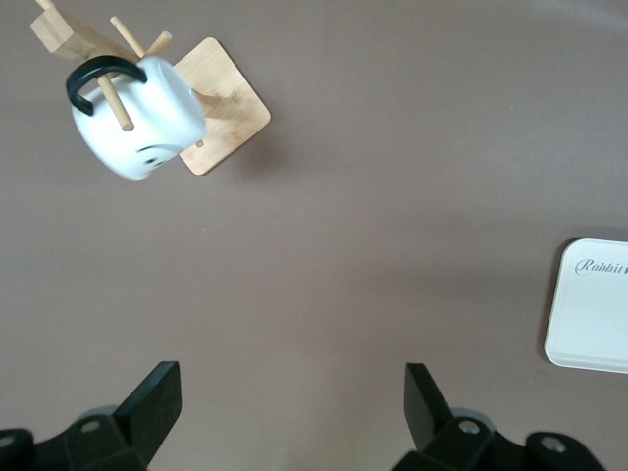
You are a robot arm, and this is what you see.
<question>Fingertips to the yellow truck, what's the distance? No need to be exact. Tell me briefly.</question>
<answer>This image doesn't seem to have a yellow truck in it.</answer>
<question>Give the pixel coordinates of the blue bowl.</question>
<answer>No blue bowl in view, so I can't say.</answer>
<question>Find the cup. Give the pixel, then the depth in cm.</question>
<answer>(x=143, y=117), 33 centimeters</answer>
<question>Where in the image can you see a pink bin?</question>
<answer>I can't answer that: there isn't a pink bin in the photo.</answer>
